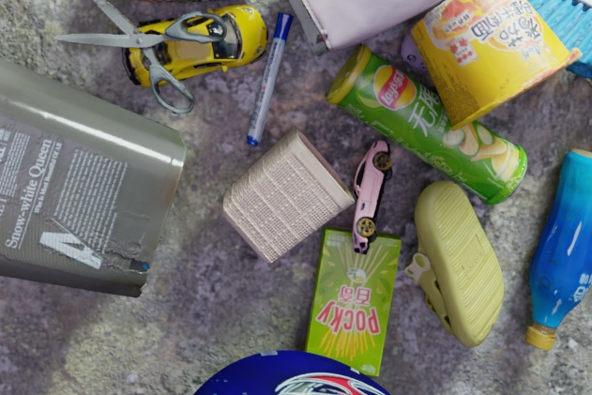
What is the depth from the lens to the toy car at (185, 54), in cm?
90.4
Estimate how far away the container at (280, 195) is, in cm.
89.9
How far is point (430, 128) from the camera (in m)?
0.873
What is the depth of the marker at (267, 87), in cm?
92.3
